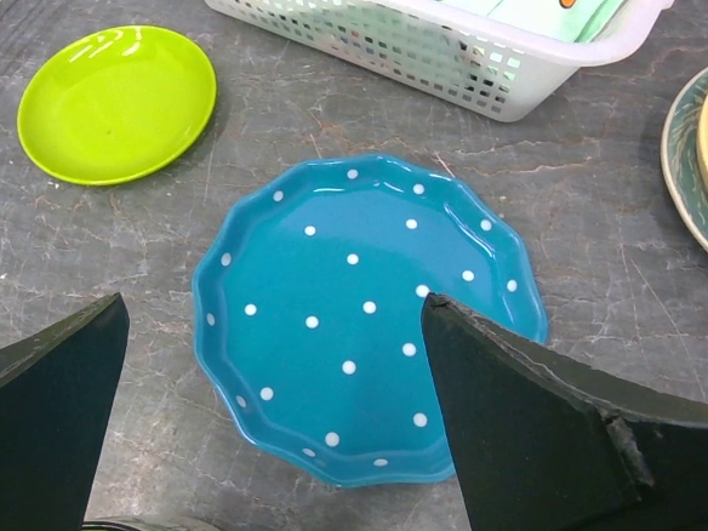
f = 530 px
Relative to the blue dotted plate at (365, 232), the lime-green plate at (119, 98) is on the left in the image.
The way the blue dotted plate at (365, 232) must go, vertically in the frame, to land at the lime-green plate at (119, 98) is up.
